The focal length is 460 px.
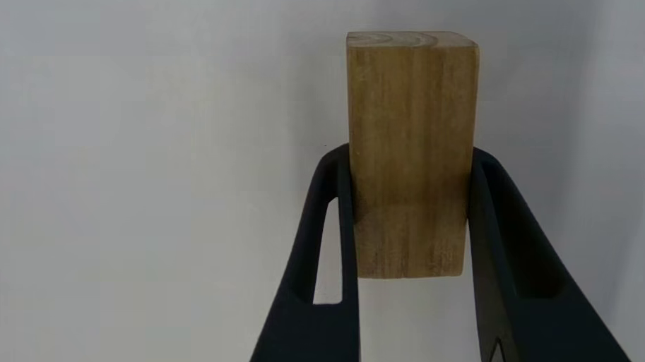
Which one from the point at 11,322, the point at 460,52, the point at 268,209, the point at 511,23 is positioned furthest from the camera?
the point at 11,322

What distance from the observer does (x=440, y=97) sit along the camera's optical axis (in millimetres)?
95

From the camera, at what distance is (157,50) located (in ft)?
0.441

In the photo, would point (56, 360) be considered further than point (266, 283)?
Yes

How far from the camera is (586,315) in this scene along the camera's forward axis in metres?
0.067

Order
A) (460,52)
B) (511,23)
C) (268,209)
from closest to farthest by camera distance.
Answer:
(460,52), (511,23), (268,209)

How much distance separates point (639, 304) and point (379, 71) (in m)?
0.130

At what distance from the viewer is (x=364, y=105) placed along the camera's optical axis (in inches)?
3.83

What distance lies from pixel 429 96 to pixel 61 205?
0.129 metres

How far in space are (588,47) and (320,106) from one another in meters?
0.077

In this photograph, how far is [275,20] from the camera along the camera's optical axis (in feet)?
0.415

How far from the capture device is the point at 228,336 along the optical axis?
0.175 meters

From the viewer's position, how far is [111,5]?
0.131 m

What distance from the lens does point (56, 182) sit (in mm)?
157

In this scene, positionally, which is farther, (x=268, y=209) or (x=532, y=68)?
(x=268, y=209)

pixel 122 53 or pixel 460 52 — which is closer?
pixel 460 52

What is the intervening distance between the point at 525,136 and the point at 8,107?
0.155 m

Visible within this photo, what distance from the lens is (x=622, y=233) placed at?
0.137 metres

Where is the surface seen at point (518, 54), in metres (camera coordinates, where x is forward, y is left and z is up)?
(0.121, -0.055, 0.035)

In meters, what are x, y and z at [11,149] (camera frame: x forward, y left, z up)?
(0.154, 0.096, 0.010)

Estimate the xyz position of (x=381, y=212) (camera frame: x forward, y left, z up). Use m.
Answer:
(0.107, -0.014, -0.008)

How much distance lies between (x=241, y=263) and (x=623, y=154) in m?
0.127

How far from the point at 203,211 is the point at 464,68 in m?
0.097
